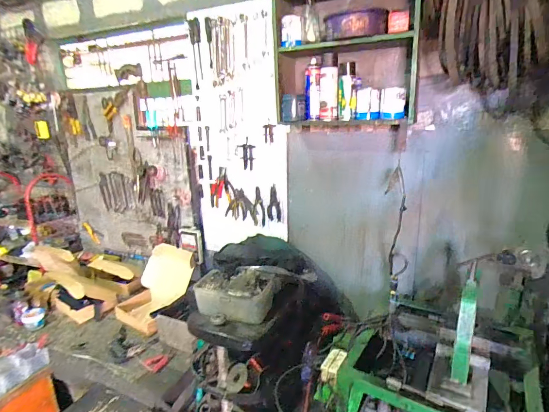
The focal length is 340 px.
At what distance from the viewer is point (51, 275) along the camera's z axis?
1766mm

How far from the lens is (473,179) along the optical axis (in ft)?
4.011

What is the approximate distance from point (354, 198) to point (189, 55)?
38.39 inches

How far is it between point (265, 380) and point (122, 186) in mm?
1298

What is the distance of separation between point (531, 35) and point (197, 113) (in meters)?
1.240

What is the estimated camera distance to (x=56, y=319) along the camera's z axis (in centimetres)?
153.2

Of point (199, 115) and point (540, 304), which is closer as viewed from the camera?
point (540, 304)

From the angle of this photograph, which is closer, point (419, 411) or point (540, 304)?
point (419, 411)

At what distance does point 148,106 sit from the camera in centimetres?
172.3

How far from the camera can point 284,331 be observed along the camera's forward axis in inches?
49.52

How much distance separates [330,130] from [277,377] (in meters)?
0.958

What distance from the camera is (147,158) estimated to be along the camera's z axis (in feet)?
5.786

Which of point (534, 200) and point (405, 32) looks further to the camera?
point (534, 200)

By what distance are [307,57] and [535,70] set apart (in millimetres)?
692

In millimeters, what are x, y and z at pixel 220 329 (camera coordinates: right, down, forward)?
(-180, 410, 1129)

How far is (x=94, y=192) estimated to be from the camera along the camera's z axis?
206.5 centimetres

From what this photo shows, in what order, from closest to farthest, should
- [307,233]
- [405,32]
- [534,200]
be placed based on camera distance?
[405,32]
[534,200]
[307,233]

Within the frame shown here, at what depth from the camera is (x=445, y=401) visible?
0.877 metres

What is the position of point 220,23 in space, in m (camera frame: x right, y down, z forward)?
(-0.218, -0.742, 1.385)

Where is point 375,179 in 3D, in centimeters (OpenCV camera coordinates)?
(39.5, -10.6, 133.3)

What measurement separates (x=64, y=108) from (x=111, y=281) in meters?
1.040

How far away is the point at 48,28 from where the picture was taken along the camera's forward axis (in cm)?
191.2

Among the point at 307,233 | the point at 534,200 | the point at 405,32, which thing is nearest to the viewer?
the point at 405,32
